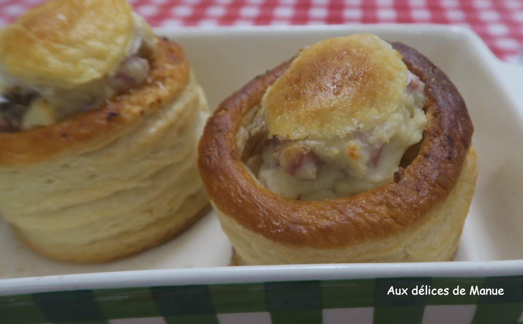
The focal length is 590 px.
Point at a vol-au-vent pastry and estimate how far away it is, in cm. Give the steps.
Position in the image: (343, 159)
Edges: (203, 176), (470, 142)
Span in the image = √((470 − 203)² + (176 − 142)²) = 269 px
True span ≈ 8.0 cm
Depth = focal length × true span / span in the image = 590 × 8.0 / 269 = 17.5 cm
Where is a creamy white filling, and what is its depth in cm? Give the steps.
Position in the image: (345, 155)
Edges: (266, 187), (425, 122)
Span in the image = √((425 − 266)² + (187 − 122)²) = 172 px
True span ≈ 5.1 cm
Depth = focal length × true span / span in the image = 590 × 5.1 / 172 = 17.5 cm
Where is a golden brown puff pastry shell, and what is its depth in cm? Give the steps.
Position in the image: (358, 214)
Edges: (211, 201), (475, 178)
Span in the image = √((475 − 211)² + (201 − 178)²) = 265 px
True span ≈ 7.6 cm
Depth = focal length × true span / span in the image = 590 × 7.6 / 265 = 16.9 cm
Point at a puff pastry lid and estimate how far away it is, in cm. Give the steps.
Position in the image: (336, 89)
Edges: (266, 117), (403, 62)
Span in the image = √((403 − 266)² + (117 − 62)²) = 148 px
True span ≈ 4.4 cm
Depth = focal length × true span / span in the image = 590 × 4.4 / 148 = 17.5 cm
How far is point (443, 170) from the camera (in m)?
0.17
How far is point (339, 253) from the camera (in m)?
0.16
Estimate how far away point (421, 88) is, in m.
0.19
